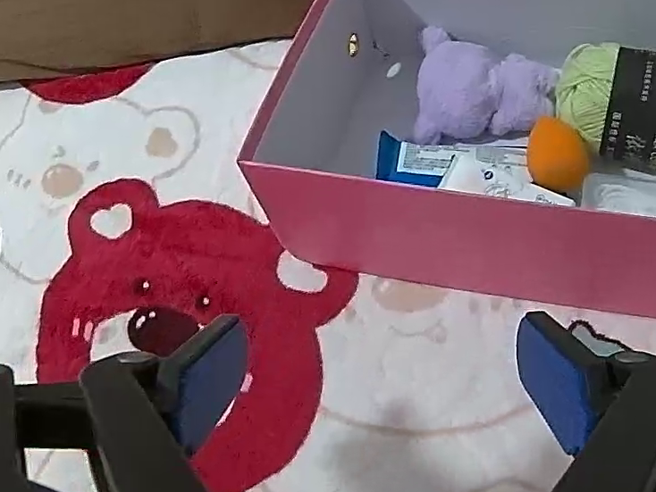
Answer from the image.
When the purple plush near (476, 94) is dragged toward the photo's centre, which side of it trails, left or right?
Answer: right
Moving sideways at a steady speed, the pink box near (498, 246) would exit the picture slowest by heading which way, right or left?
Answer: left
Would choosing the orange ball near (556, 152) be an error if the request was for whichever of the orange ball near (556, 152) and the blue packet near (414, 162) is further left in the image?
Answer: yes
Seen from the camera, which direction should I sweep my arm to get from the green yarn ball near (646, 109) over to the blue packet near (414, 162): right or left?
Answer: left
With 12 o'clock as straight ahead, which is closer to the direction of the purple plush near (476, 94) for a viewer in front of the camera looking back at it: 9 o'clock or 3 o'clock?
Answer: 9 o'clock
